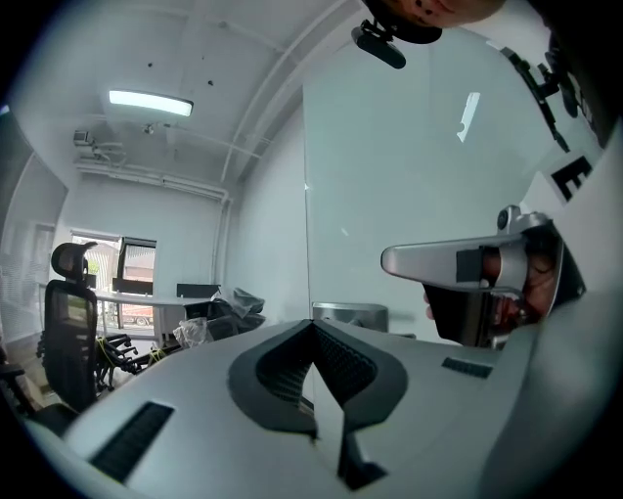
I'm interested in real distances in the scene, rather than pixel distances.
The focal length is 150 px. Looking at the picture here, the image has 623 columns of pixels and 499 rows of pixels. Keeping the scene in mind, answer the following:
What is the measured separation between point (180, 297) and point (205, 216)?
5.569ft

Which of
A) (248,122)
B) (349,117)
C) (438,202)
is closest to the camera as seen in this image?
(438,202)

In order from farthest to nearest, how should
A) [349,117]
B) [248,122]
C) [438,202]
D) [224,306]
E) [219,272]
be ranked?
[219,272] > [248,122] > [224,306] > [349,117] > [438,202]

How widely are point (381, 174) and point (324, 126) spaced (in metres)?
0.32

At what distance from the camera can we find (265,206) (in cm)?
210.4

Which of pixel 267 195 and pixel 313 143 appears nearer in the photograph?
pixel 313 143

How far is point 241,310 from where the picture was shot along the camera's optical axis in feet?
3.86

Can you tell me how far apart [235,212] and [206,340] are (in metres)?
2.70

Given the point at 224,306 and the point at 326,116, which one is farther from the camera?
the point at 224,306

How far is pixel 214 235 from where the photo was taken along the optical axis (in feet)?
9.23

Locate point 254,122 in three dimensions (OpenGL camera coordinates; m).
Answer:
(-0.944, 2.109, -1.930)

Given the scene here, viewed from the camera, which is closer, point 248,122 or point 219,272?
point 248,122

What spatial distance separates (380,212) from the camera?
1.012 feet

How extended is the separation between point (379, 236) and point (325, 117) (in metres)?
0.50

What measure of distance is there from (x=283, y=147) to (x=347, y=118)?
80.93 inches

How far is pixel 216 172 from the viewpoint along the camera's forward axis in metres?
2.76

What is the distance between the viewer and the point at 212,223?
281.2cm

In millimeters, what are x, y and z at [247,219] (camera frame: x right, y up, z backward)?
(-1157, 544, -2550)

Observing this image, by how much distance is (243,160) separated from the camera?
254.8cm

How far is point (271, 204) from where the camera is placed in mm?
1983

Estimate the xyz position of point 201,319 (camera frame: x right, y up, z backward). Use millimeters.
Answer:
(-972, -623, -1070)

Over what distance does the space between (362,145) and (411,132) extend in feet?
0.44

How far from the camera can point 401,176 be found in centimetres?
28.0
